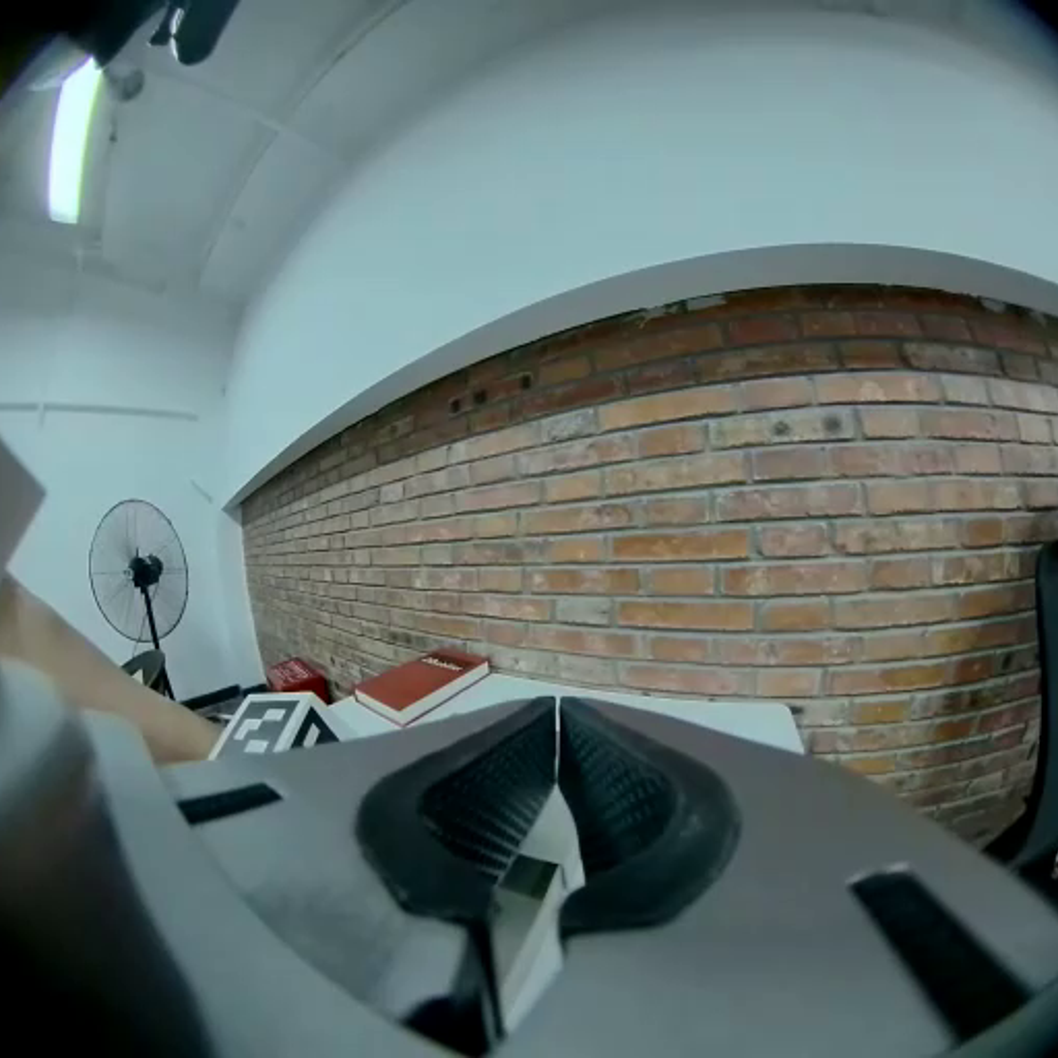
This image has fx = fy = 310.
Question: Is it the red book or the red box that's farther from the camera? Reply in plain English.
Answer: Comparing the red book with the red box, the object at greater depth is the red box.

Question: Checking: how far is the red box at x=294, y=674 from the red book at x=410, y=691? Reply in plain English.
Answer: The distance separating the red box at x=294, y=674 and the red book at x=410, y=691 is roughly 1.018 m.

